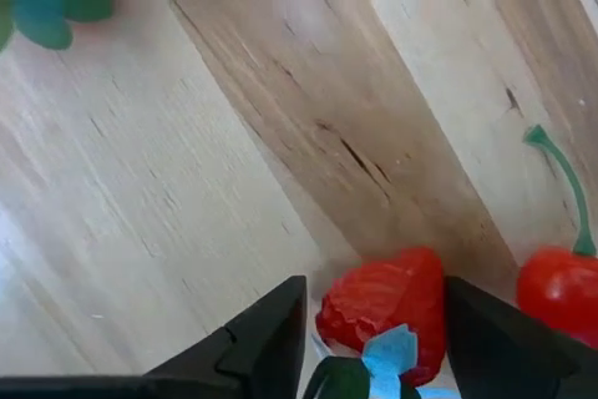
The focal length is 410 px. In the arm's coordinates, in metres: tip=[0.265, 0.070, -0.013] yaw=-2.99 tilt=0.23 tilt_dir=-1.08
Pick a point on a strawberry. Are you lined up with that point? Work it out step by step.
Strawberry: pixel (386, 316)
Where the gripper would land: (381, 297)
Offset right in the image ≈ 0.001 m
Offset up in the image ≈ 0.001 m
Image right, in the arm's axes = (cos(yaw), sin(yaw)) = (cos(-2.99), sin(-2.99)) = (-0.989, -0.151)
Image up, in the arm's axes = (-sin(yaw), cos(yaw)) = (0.151, -0.989)
Move = offset right · image right + offset up · image up = 0.001 · (-0.989, -0.151) + 0.001 · (0.151, -0.989) = (-0.001, -0.001) m
New position = tip + move = (0.265, 0.070) + (-0.001, -0.001) = (0.264, 0.069) m
Distance to move = √((-0.001)² + (-0.001)²) = 0.001 m
Lined up (within 0.02 m)? 0.001 < 0.02, so yes
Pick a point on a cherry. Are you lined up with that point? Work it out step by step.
Cherry: pixel (576, 292)
Where the gripper would land: (381, 297)
Offset right in the image ≈ 0.044 m
Offset up in the image ≈ 0.006 m
Image right, in the arm's axes = (cos(yaw), sin(yaw)) = (cos(-2.99), sin(-2.99)) = (-0.989, -0.151)
Image up, in the arm's axes = (-sin(yaw), cos(yaw)) = (0.151, -0.989)
Move = offset right · image right + offset up · image up = 0.044 · (-0.989, -0.151) + 0.006 · (0.151, -0.989) = (-0.043, -0.013) m
New position = tip + move = (0.265, 0.070) + (-0.043, -0.013) = (0.222, 0.057) m
Distance to move = √((-0.043)² + (-0.013)²) = 0.045 m
Lined up (within 0.02 m)? 0.045 ≥ 0.02, so no
